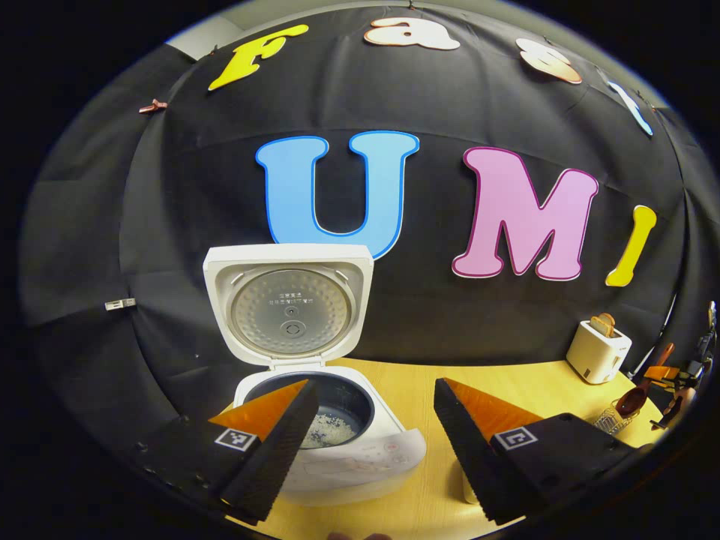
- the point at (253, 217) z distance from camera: 49.7 cm
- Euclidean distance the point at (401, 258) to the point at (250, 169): 40.4 cm
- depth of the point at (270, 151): 43.1 cm
